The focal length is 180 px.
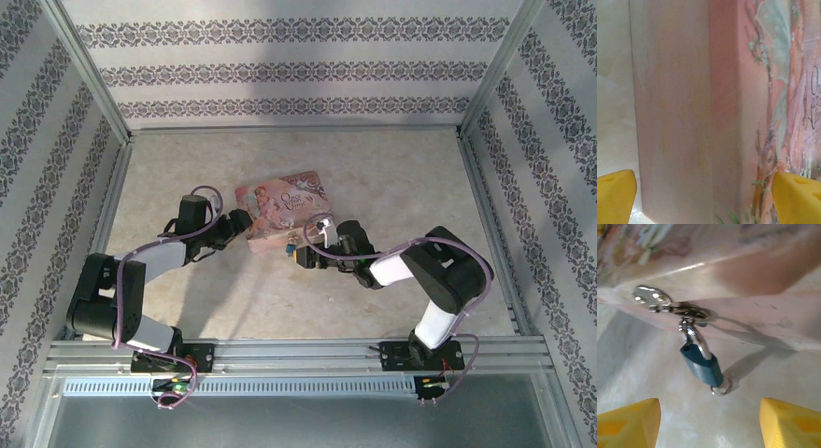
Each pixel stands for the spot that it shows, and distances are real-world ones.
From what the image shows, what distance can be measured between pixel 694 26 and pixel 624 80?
6.5cm

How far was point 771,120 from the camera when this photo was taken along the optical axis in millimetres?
96

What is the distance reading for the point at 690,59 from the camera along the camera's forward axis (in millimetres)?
84

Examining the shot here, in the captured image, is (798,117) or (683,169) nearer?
(683,169)

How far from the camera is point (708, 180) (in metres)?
0.084

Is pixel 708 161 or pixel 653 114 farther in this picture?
pixel 653 114

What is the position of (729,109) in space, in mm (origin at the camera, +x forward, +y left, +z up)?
(74, -8, 1)

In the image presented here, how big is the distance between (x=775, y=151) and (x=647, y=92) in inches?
3.25

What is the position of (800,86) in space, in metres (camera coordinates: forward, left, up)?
(0.137, -0.067, 0.019)

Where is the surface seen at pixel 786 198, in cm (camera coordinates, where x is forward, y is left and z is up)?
(8.1, -3.4, -3.8)

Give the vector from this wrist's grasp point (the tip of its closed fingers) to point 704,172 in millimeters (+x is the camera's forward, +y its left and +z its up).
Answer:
(-8, 0, 7)

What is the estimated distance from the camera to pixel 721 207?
8.1 centimetres

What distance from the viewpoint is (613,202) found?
7.1 cm

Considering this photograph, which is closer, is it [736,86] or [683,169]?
[736,86]

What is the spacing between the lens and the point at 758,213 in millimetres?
87

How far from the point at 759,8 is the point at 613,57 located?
3.50 inches

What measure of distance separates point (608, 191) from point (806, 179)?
8.3 cm

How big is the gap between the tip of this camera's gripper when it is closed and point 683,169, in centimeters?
1.2

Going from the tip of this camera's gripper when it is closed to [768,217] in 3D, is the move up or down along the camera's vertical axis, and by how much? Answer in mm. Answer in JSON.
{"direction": "down", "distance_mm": 20}

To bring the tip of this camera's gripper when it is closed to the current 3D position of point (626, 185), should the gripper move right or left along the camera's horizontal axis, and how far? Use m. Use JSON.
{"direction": "left", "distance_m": 0.035}

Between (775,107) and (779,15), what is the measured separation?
50 mm

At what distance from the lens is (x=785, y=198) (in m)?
0.082

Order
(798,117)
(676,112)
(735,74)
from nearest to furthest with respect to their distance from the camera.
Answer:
(735,74) → (676,112) → (798,117)

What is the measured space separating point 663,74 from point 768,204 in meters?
0.088

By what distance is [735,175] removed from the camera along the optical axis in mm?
75

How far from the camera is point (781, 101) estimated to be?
10.7 centimetres

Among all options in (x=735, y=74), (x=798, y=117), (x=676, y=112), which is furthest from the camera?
(x=798, y=117)
